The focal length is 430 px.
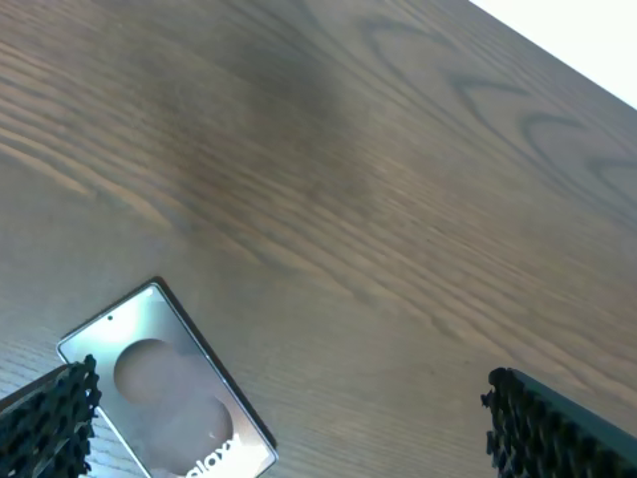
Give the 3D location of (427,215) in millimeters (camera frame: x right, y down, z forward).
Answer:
(103, -22, 414)

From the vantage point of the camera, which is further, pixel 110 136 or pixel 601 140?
pixel 601 140

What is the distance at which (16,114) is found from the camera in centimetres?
29.9

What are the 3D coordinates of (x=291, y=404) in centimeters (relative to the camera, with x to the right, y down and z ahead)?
(-2.2, 13.1, 34.2)

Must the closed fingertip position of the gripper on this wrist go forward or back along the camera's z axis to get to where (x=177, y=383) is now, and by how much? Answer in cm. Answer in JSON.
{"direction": "forward", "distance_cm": 20.9}

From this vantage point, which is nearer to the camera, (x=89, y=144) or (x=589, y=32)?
(x=89, y=144)

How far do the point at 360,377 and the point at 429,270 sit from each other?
4.66 inches

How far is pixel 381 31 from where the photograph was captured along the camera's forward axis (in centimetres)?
42.6

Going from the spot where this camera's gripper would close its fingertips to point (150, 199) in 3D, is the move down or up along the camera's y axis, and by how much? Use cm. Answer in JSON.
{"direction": "up", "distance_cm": 6.4}

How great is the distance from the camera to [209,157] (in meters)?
0.346

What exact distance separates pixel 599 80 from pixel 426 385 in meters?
0.428

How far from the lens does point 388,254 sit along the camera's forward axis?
0.393 meters

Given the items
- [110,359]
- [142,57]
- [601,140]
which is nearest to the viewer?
[110,359]

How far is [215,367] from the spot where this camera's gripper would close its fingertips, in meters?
0.240

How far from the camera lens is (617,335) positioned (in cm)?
48.3

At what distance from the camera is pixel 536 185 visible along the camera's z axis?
0.471 meters

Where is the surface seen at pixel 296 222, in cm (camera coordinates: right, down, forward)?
(-1.9, -1.4, 36.5)

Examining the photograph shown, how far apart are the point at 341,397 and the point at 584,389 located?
276 millimetres

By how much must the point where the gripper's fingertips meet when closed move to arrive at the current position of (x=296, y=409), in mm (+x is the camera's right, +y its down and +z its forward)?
(-14, 102, 247)

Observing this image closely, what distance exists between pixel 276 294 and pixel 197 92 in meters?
0.178

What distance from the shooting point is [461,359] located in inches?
15.94

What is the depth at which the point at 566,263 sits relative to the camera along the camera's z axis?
1.543ft

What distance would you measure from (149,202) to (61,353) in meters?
0.122

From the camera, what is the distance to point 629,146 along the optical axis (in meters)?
0.537

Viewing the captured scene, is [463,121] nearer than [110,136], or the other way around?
[110,136]

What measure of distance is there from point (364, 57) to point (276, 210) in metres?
0.178

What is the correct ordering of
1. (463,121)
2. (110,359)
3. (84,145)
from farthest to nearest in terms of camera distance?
1. (463,121)
2. (84,145)
3. (110,359)
